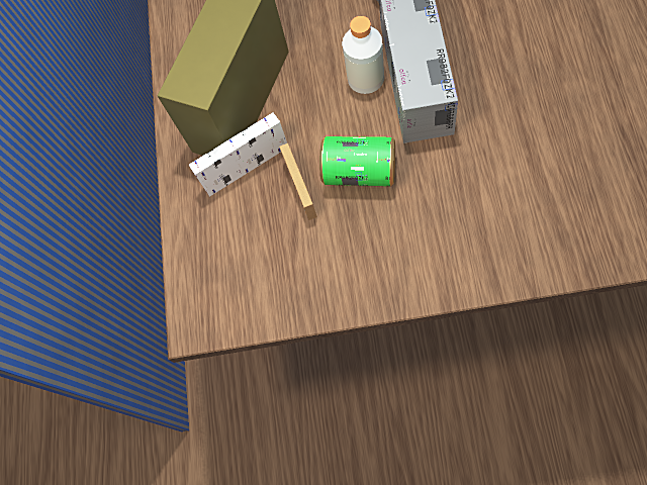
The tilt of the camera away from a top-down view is 21 degrees.
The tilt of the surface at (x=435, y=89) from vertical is 90 degrees.
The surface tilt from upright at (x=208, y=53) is 90 degrees.
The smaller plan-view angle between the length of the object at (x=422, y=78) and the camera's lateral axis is 83 degrees.
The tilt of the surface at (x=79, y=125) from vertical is 0 degrees.
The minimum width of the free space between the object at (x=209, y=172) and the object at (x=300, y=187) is 1.8 centimetres.
